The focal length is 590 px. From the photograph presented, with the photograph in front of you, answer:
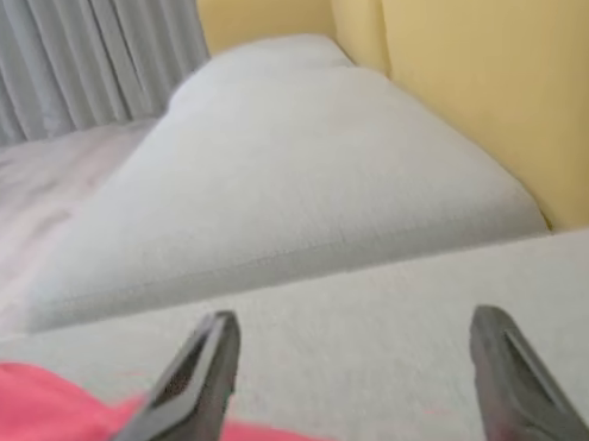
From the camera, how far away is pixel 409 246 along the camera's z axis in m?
0.570

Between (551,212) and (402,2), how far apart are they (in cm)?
80.0

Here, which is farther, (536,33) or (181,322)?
(536,33)

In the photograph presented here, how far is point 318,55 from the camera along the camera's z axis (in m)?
1.914

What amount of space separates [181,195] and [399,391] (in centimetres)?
48.4

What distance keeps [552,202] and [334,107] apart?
1.624 ft

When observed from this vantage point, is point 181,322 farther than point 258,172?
No

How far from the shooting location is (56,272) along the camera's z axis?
0.631 meters

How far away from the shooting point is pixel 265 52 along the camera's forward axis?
2.176 metres

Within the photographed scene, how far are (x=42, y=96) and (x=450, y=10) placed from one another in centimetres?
330.8

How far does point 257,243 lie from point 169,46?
10.799 ft

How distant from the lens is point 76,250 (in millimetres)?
663

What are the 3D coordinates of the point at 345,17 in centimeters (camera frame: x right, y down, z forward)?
(18.1, -69.9, 210.5)

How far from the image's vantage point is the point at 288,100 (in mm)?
1157

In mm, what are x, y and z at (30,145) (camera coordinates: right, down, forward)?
(-1525, -424, 3612)

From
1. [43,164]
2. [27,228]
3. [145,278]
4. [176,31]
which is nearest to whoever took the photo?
[145,278]

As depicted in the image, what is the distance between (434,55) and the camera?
105.6 cm

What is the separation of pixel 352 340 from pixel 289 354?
3.6 cm

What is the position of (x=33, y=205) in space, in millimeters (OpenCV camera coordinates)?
(-976, -51, 2320)

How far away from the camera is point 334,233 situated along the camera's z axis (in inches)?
22.95

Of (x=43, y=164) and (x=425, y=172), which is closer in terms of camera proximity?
(x=425, y=172)

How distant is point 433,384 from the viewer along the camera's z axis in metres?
0.270

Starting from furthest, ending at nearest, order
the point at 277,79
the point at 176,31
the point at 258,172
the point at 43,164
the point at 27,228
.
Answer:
the point at 176,31 → the point at 43,164 → the point at 27,228 → the point at 277,79 → the point at 258,172
